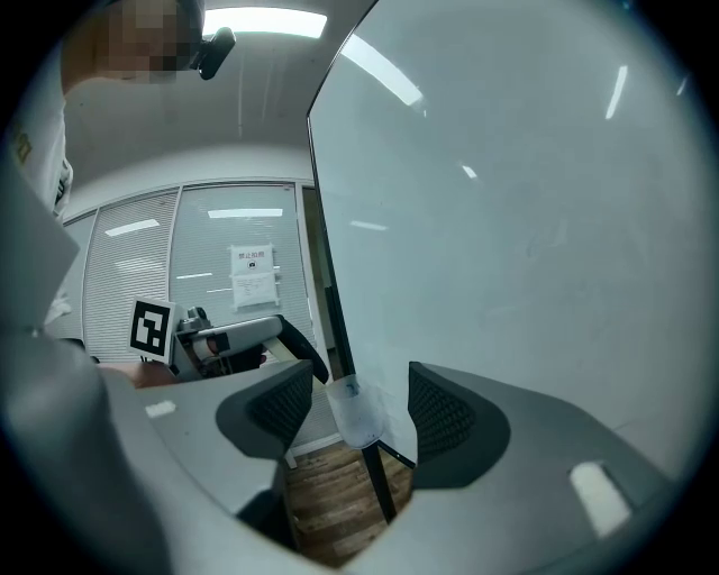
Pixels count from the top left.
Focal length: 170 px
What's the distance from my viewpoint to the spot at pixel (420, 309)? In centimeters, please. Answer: 17 centimeters.
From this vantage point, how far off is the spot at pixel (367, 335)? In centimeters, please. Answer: 25 centimeters.
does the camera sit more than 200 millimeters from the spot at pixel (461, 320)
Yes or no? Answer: No.
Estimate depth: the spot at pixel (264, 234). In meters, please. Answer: 1.25 meters.
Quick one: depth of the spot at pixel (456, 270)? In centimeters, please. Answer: 13 centimeters.
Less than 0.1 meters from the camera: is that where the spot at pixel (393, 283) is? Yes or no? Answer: No.
